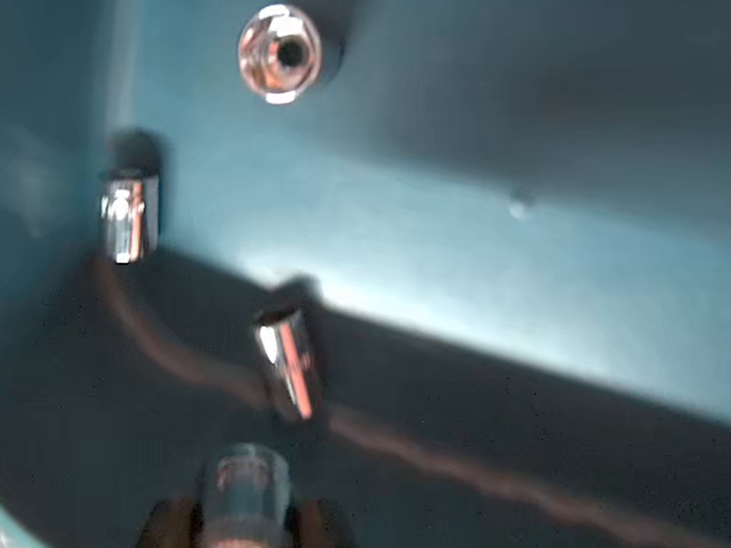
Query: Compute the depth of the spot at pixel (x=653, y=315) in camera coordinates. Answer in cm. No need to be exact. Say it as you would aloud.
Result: fifteen centimetres
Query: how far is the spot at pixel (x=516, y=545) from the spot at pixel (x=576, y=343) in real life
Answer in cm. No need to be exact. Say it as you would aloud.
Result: five centimetres
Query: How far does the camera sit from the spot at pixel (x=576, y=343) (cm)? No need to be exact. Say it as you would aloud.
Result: sixteen centimetres
